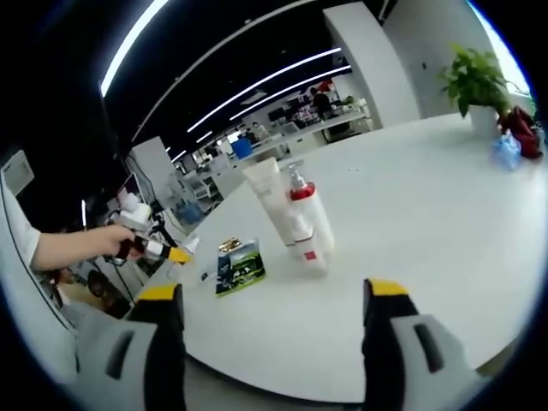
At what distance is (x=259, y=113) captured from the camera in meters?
5.112

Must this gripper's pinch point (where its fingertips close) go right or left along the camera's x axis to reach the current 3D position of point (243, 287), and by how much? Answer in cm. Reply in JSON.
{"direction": "left", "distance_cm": 6.6}

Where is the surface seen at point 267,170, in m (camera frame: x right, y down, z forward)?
(-0.007, -0.050, 0.266)

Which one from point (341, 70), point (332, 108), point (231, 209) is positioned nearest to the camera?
point (231, 209)

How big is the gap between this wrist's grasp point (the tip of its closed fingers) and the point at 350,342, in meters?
0.130

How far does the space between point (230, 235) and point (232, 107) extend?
18.513 feet

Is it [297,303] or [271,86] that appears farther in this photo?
[271,86]

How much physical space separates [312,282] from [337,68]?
19.708ft

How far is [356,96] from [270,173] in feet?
19.389

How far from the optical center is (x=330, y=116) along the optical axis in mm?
3243

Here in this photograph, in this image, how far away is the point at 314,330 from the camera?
181 mm

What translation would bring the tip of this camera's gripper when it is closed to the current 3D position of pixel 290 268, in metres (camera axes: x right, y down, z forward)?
(0.022, 0.061, 0.182)

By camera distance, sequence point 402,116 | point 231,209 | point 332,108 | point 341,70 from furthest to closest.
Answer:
point 341,70 → point 332,108 → point 402,116 → point 231,209

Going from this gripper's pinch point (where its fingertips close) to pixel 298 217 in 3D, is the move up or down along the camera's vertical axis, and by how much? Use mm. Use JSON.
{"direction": "up", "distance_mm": 39}

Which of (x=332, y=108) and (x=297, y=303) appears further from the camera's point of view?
(x=332, y=108)

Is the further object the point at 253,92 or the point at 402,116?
the point at 253,92

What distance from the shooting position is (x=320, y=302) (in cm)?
21.8

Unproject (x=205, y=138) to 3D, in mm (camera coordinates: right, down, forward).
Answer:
(-2136, -2126, 5241)

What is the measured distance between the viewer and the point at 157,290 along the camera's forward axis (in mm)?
83

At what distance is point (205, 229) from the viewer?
0.707m

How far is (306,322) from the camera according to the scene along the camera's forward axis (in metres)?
0.199

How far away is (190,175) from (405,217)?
12.790 ft

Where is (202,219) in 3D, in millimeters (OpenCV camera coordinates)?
(-1459, 324, 3558)

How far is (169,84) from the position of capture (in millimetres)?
2374

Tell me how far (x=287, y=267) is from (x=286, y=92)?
574.6 centimetres

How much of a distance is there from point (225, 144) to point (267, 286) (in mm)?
5200

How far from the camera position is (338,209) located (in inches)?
15.83
